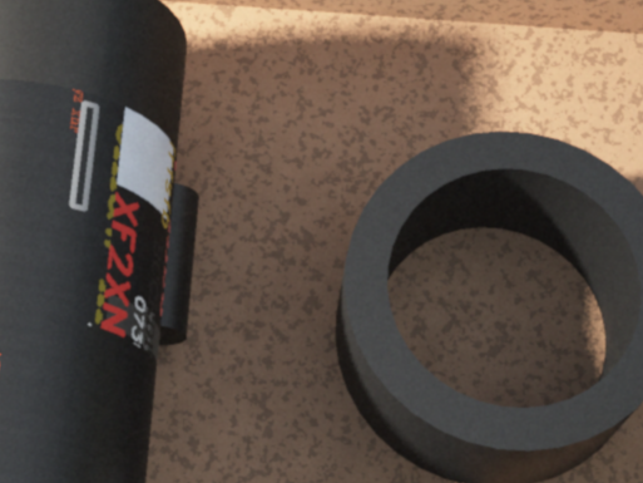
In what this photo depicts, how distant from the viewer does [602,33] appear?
0.556 m

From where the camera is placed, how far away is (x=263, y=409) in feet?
1.636

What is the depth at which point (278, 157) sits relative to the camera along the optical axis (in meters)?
0.532

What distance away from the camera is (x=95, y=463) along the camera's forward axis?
16.20 inches

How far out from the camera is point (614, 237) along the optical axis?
1.582ft

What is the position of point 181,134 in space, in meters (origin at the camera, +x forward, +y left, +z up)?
(0.533, 0.048, 0.036)

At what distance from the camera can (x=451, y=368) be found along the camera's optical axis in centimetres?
50.7

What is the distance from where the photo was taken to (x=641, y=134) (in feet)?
1.777

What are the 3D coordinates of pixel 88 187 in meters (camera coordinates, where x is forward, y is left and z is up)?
(0.432, 0.065, 0.015)

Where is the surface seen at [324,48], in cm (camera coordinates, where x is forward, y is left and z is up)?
(54.8, -0.1, 6.8)

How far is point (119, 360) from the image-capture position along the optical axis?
0.426 metres

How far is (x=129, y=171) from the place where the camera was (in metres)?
0.444
